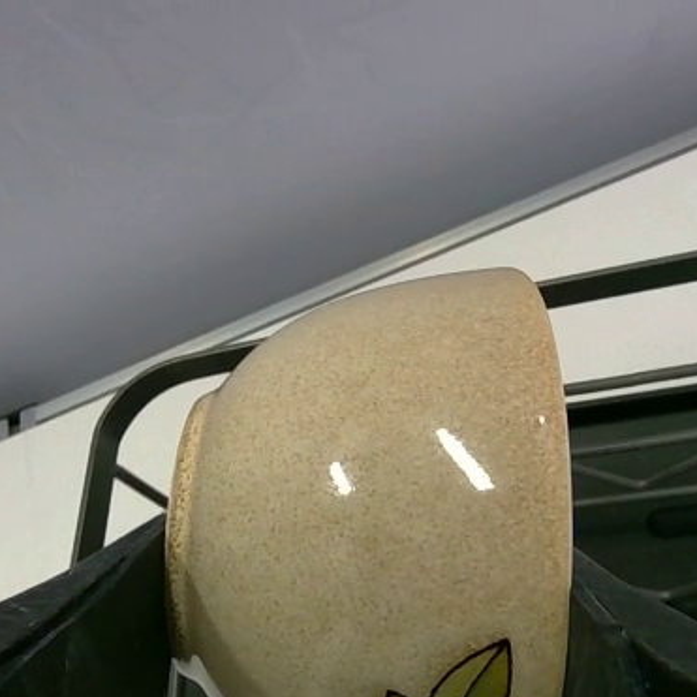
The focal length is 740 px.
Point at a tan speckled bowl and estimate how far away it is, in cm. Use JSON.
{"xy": [374, 525], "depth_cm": 10.4}
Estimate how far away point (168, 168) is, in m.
0.347
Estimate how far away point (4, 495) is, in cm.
38.1
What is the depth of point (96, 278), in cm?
38.6
